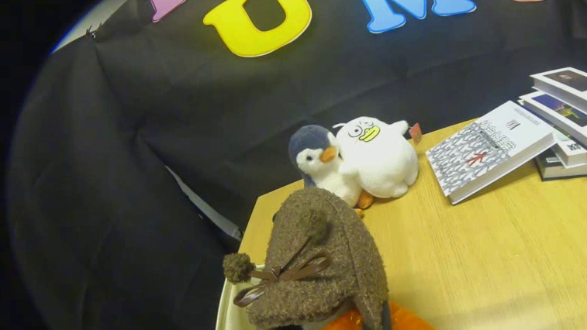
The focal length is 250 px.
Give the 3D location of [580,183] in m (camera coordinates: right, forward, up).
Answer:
(0.488, 0.229, -0.008)

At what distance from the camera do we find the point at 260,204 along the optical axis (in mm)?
856

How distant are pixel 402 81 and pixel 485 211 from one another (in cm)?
51.4

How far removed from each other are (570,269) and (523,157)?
0.781ft

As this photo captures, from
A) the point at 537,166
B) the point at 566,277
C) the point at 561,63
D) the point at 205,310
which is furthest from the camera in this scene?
the point at 205,310

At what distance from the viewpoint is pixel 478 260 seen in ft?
0.92

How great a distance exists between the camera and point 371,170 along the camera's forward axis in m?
0.47

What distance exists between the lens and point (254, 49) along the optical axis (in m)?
0.73

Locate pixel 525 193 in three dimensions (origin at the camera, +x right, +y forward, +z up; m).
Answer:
(0.395, 0.304, -0.040)

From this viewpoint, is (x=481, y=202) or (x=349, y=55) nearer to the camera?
(x=481, y=202)

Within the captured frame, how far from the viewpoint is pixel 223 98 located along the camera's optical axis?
0.83 metres

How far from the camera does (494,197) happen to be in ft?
1.12

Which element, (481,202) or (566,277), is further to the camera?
(481,202)

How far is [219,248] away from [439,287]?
3.071 ft

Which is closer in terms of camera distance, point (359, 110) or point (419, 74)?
point (419, 74)

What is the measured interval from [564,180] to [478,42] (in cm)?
54.7

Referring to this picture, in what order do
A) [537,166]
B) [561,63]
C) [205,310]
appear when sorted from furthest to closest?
[205,310]
[561,63]
[537,166]

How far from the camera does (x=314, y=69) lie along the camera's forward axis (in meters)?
0.72

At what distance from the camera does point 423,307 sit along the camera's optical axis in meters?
0.28

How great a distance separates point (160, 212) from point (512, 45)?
54.75 inches

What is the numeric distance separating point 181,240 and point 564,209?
1.16 metres

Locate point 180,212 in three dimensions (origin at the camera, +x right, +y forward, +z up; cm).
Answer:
(-48.1, 96.6, -19.3)

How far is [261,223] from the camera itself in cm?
75.7
